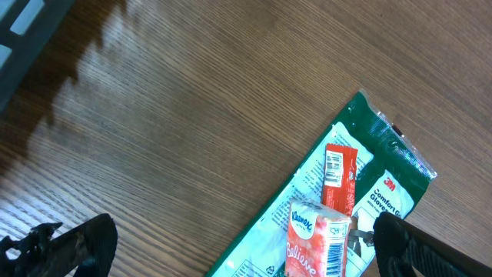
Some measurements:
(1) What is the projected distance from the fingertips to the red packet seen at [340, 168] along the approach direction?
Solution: 12.7 cm forward.
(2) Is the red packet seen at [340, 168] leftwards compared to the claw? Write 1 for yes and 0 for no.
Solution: 0
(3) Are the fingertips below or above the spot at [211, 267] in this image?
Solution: Above.
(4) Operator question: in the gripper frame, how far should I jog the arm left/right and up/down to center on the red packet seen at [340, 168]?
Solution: 8.9 cm right; 5.5 cm down.
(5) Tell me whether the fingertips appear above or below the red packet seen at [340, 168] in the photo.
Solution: Below.
